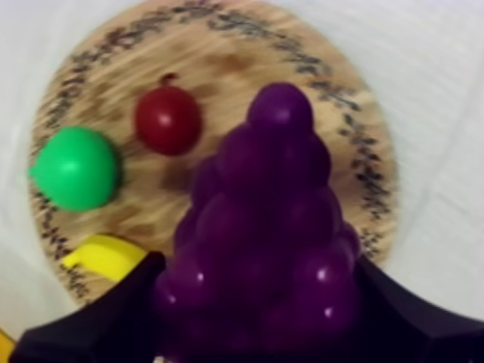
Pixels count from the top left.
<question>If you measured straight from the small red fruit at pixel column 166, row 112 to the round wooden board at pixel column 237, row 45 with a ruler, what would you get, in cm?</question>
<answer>7.9 cm</answer>
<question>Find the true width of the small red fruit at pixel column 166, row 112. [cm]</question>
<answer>4.9 cm</answer>
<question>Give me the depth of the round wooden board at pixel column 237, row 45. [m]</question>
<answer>0.273 m</answer>
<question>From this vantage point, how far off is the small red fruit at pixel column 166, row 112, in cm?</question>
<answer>24.8 cm</answer>
